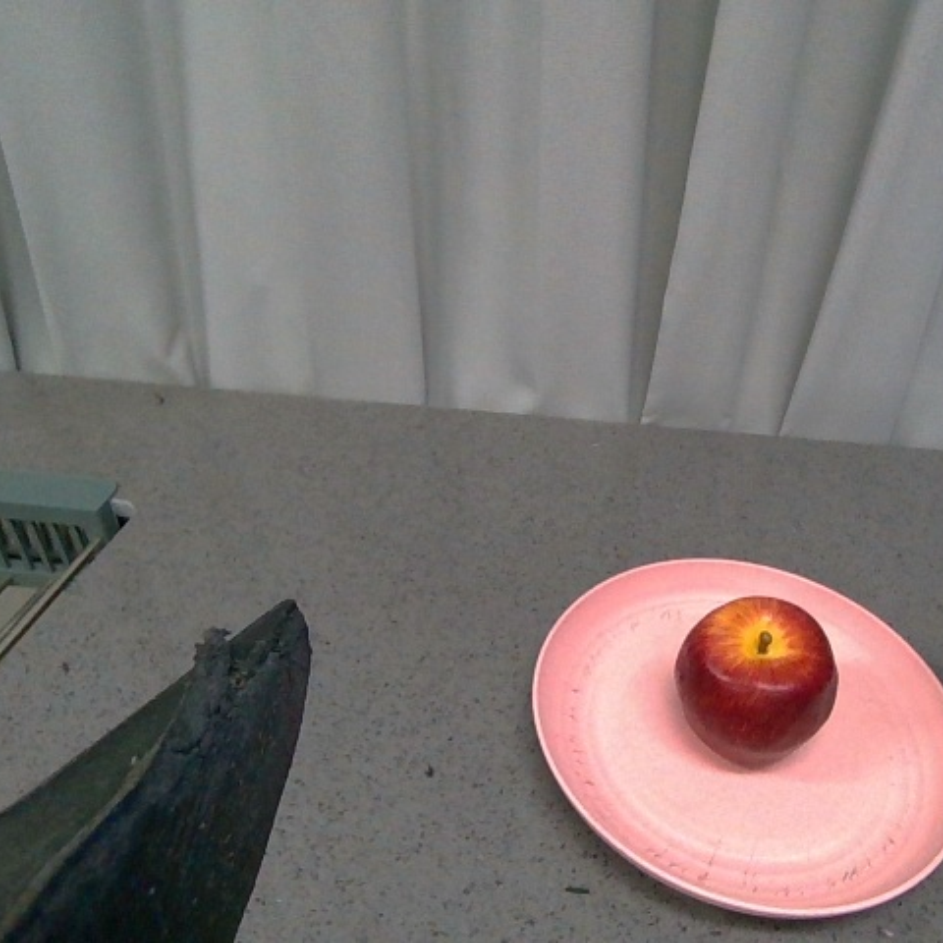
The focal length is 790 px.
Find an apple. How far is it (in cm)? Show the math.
Position in the image: (755, 666)
Opposite edges: (690, 722), (824, 632)
Span in the image = sqrt((824 - 690)^2 + (722 - 632)^2) = 161 px
Actual span: about 8.0 cm
Distance = focal length * actual span / span in the image = 790 * 8.0 / 161 = 39.3 cm
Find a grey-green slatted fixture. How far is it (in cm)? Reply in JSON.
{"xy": [12, 535], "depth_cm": 60.2}
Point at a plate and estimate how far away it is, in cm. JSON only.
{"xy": [828, 833], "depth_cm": 38.1}
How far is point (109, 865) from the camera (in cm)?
6.2
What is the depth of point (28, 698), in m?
0.44
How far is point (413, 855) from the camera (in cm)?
36.6
